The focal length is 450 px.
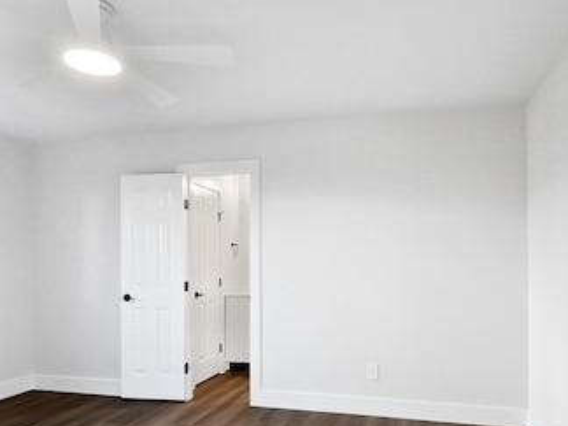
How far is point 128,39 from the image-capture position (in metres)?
2.67

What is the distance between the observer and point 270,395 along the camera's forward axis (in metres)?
3.85

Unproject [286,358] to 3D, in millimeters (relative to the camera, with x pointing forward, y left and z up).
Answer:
(3877, -26, -1320)

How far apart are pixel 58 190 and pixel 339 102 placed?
301 centimetres

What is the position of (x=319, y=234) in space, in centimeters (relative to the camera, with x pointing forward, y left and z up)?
(393, -32, -21)

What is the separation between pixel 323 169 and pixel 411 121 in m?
0.81

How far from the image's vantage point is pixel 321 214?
155 inches

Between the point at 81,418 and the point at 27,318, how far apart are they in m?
1.49

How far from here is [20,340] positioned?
14.7 feet

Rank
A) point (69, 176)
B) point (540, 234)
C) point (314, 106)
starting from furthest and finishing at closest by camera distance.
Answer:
point (69, 176) > point (314, 106) > point (540, 234)

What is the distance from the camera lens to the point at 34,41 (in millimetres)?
2713

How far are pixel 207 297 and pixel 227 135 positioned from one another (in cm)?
185

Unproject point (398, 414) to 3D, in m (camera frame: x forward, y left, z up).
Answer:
(3.54, -0.96, -1.70)

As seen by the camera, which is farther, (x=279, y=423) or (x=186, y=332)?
(x=186, y=332)

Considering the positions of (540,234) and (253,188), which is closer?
(540,234)

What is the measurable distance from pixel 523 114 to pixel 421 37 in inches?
59.3

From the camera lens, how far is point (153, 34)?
260 cm

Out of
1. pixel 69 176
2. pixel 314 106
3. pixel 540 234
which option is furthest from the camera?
pixel 69 176

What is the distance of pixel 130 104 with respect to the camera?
3.73m

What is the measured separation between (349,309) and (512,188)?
161cm

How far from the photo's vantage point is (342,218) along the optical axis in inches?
153

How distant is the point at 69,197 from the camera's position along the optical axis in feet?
15.5
